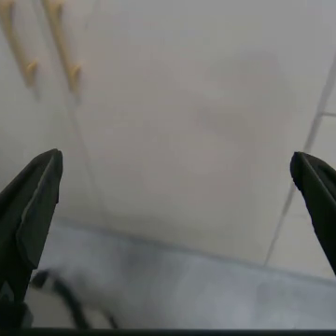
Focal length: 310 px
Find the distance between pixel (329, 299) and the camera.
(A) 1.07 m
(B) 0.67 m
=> (B)
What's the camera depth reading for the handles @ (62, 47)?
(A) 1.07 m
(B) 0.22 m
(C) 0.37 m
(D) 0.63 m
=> (C)
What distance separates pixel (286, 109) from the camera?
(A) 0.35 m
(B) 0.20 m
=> (A)
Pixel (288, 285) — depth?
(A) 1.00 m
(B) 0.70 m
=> (B)
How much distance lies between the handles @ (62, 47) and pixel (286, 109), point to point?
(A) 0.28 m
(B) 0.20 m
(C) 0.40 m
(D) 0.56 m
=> (A)
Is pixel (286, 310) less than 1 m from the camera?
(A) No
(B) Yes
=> (B)
